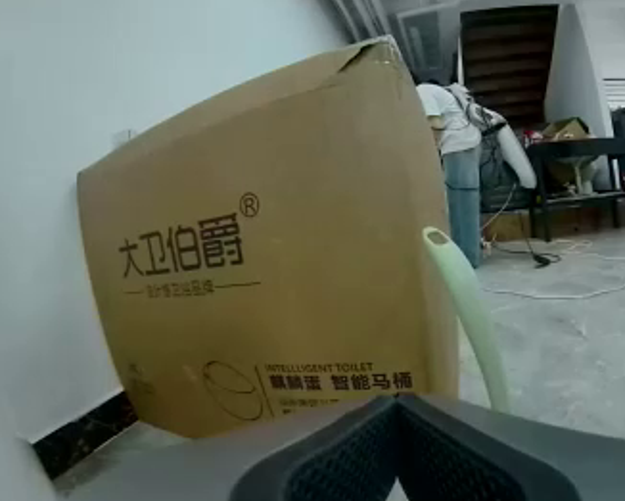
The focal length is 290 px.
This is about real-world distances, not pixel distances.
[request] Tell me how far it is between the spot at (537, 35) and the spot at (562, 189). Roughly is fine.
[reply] About 2.1 m
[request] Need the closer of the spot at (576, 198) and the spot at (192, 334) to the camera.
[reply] The spot at (192, 334)
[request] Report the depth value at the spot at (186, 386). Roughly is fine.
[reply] About 0.6 m
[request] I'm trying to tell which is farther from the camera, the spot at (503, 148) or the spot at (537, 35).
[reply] The spot at (537, 35)
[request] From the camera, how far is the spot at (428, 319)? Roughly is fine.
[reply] About 0.3 m
